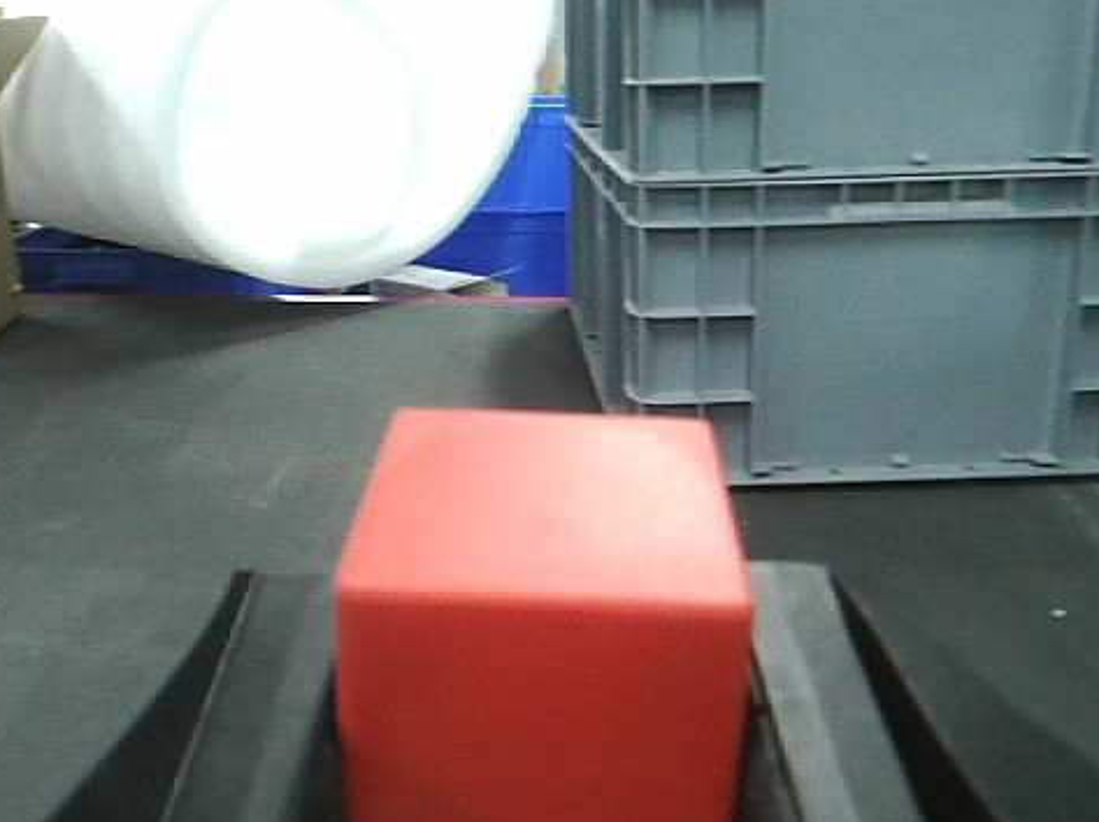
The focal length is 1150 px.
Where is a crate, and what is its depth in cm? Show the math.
Position in the image: (970, 323)
Edges: (865, 480), (885, 176)
Size in the image = sqrt((885 - 865)**2 + (480 - 176)**2) = 305 px
True size ~ 22.6 cm
Distance from the camera = focal length * true size / size in the image = 1150 * 22.6 / 305 = 85.2 cm
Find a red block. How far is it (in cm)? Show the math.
Position in the image: (544, 602)
Edges: (339, 653), (747, 671)
Size in the image = sqrt((747 - 339)**2 + (671 - 653)**2) = 408 px
True size ~ 3.2 cm
Distance from the camera = focal length * true size / size in the image = 1150 * 3.2 / 408 = 9.0 cm
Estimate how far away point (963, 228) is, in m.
0.826
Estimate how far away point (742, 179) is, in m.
0.801
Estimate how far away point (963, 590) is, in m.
0.719
